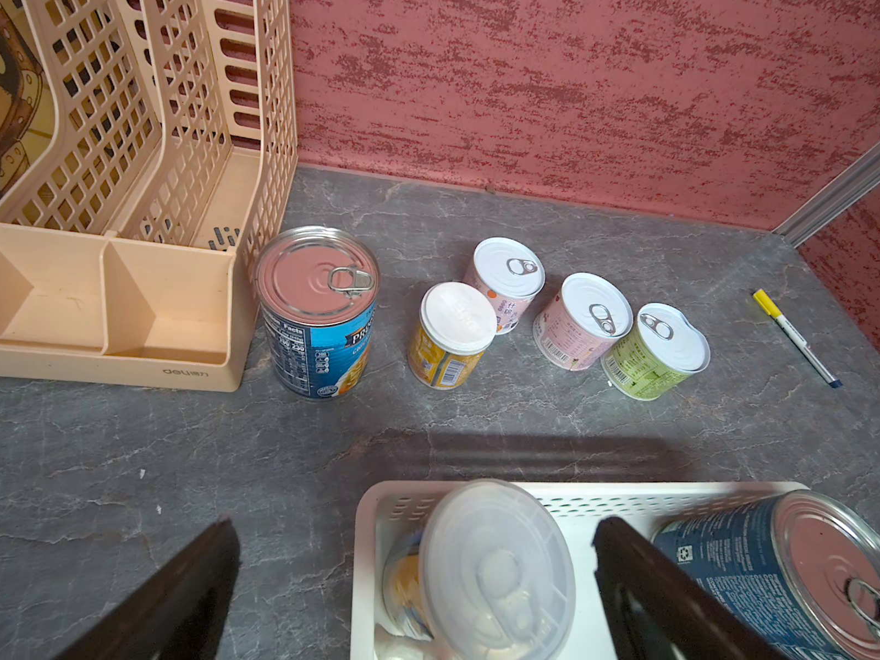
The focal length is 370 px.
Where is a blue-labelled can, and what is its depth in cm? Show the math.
Position in the image: (315, 271)
Edges: (299, 393), (325, 227)
Size in pixels = √((325 - 299)² + (393 - 227)²) = 168 px
Physical size ≈ 12.7 cm
Distance from the camera = focal length × physical size / size in pixels = 370 × 12.7 / 168 = 28.0 cm
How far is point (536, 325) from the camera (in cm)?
40.6
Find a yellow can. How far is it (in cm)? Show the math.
Position in the image: (454, 335)
Edges: (438, 389), (467, 285)
Size in pixels = √((467 - 438)² + (389 - 285)²) = 108 px
Physical size ≈ 9.2 cm
Distance from the camera = focal length × physical size / size in pixels = 370 × 9.2 / 108 = 31.5 cm
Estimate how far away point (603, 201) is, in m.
0.609
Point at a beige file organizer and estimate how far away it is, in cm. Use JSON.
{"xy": [157, 290], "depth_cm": 29.8}
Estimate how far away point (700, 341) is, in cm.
37.1
